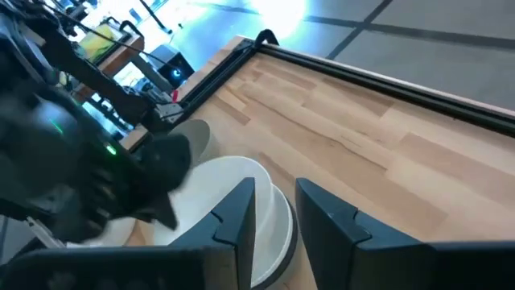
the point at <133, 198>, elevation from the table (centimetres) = 23
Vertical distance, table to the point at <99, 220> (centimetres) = 25
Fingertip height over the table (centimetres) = 31
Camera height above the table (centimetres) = 40
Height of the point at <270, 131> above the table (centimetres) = 0
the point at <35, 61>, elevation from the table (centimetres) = 37
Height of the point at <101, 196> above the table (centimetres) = 26
